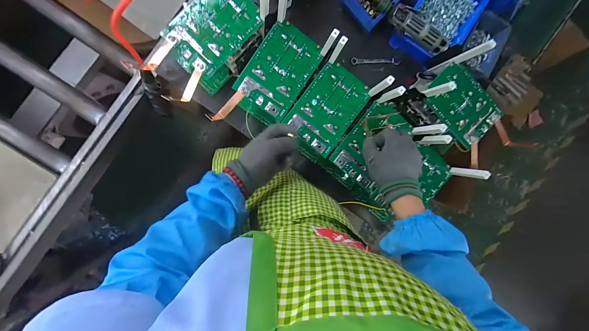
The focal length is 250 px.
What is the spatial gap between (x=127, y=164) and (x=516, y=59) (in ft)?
5.24

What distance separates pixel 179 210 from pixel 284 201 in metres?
0.17

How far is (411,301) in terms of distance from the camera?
7.64 inches

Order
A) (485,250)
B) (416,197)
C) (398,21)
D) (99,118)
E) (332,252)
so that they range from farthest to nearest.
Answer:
(485,250) > (99,118) > (398,21) > (416,197) > (332,252)

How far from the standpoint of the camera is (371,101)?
0.50 m

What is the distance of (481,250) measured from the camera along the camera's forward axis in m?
1.47

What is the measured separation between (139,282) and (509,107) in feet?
5.94

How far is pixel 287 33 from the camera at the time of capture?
472 millimetres

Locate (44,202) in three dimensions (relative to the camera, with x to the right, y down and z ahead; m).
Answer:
(-0.578, 0.085, 0.574)

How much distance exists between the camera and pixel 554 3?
2.216ft

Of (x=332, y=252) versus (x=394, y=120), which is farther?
(x=394, y=120)

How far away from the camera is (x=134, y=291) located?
26.7 centimetres

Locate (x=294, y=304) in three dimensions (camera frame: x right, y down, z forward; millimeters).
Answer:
(0, 105, 187)

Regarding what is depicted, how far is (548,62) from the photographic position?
1341mm

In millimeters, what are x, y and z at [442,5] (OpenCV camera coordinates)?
(363, -392, 607)

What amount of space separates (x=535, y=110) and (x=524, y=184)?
425mm

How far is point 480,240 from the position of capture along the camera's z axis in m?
1.47

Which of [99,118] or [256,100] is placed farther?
[99,118]

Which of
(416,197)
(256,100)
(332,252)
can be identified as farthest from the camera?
(256,100)

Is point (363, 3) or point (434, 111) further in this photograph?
point (363, 3)

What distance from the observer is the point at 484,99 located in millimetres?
519

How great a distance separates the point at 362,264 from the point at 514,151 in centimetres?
154.9

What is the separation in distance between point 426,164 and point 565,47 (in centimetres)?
145.6
